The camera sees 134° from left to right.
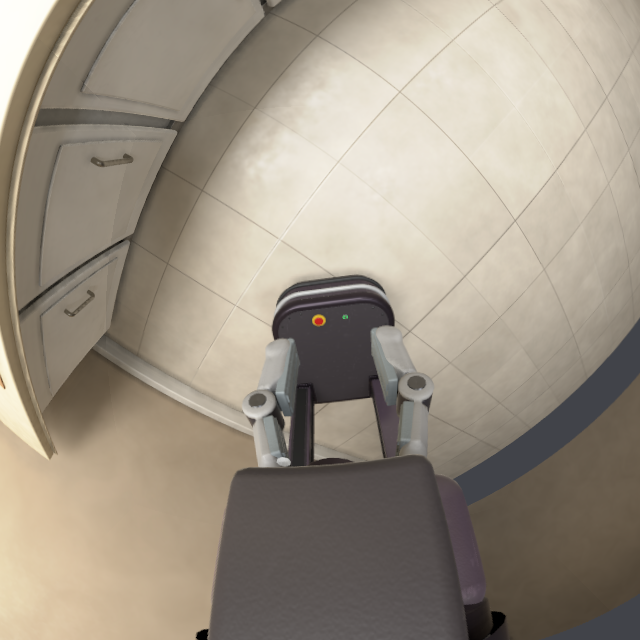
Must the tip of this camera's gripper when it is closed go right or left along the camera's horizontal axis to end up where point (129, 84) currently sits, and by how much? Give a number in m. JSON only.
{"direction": "left", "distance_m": 0.456}

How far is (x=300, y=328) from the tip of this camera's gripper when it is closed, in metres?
0.911

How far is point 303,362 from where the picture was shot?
1.119 metres

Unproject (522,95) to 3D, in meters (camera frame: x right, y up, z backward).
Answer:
(0.918, 1.018, -0.683)

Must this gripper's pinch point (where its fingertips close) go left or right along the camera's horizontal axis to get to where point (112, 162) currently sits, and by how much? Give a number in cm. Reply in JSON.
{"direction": "left", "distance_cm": 52.4}

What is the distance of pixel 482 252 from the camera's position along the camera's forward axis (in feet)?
3.701

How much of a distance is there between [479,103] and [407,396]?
131.5 cm

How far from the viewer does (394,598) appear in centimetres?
1.8

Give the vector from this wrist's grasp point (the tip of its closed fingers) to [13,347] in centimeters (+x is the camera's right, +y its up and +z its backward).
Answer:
(-70.8, -4.5, -21.5)

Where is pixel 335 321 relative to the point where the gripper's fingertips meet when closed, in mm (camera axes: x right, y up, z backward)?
(51, 12, -892)

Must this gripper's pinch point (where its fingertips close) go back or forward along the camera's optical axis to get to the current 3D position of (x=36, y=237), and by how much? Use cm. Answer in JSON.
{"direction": "forward", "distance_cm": 26.5}

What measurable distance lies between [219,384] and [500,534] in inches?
179.62

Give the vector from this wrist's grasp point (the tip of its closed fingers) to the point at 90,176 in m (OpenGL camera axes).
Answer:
(-0.612, 0.396, -0.348)

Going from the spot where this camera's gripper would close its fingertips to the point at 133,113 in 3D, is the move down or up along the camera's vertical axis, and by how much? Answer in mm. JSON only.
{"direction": "up", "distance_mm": 582}

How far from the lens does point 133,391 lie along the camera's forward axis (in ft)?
4.412

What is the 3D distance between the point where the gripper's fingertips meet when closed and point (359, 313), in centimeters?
88.6

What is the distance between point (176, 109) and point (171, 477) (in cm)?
166.3

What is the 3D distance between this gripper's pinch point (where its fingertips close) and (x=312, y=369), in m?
1.041

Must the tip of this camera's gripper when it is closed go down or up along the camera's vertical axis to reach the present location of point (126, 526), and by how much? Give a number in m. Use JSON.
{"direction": "down", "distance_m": 0.958}

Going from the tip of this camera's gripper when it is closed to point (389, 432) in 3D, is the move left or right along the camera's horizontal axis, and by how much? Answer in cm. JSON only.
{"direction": "right", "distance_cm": 24.8}
